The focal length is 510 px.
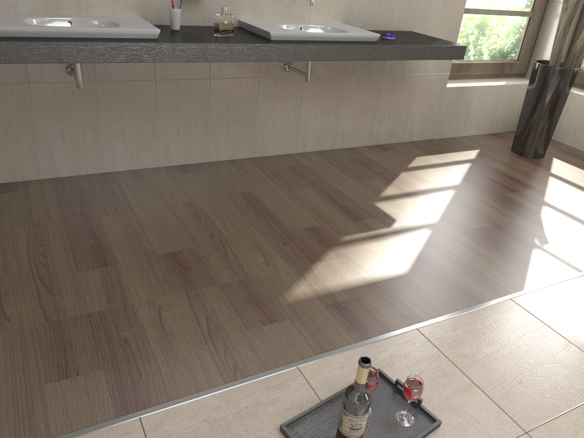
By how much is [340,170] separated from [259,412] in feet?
6.33

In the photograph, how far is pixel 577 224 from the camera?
276cm

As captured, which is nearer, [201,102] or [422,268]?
[422,268]

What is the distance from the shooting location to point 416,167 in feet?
10.8

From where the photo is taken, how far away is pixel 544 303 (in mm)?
2075

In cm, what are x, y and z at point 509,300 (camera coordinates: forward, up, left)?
(207, -33, -89)

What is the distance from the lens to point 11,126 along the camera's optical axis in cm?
247

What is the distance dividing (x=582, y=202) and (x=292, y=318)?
85.9 inches

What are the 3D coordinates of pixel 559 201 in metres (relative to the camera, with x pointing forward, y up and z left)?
(3.03, 0.10, -1.60)

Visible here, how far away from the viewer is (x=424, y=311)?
1.95 metres

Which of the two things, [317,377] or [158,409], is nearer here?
[158,409]

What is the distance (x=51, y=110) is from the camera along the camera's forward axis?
99.4 inches

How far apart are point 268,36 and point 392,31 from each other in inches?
42.4

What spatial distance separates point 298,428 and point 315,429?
0.15 feet

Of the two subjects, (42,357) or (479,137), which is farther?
(479,137)

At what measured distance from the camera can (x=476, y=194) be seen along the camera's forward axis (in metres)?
3.00

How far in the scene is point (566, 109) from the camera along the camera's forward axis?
4039mm

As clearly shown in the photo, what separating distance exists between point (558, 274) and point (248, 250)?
1.40 metres

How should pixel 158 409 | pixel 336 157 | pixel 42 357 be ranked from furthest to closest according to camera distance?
pixel 336 157 → pixel 42 357 → pixel 158 409

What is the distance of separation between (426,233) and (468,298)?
527 millimetres

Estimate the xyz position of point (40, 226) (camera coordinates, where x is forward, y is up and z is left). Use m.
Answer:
(2.24, -0.03, 1.11)

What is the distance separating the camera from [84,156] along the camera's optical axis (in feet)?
8.86

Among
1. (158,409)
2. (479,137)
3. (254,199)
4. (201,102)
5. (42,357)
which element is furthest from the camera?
(479,137)
